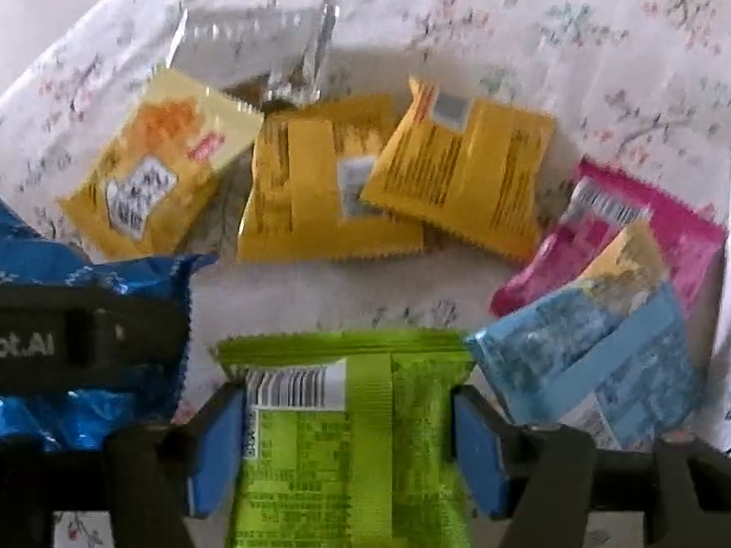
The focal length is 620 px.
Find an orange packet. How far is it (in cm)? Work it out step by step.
Pixel: (458, 164)
Edge pixels: (392, 134), (534, 188)
Span in the image = sqrt((534 - 392)^2 + (188 - 134)^2) = 152 px
Physical span ≈ 5.8 cm
Distance from the camera = focal length * physical span / span in the image = 620 * 5.8 / 152 = 23.7 cm
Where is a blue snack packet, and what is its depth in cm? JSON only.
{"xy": [3, 250], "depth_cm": 16.3}
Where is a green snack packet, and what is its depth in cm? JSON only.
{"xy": [347, 470], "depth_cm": 12.3}
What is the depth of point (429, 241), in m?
0.237
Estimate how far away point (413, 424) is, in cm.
12.7
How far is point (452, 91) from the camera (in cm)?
28.2
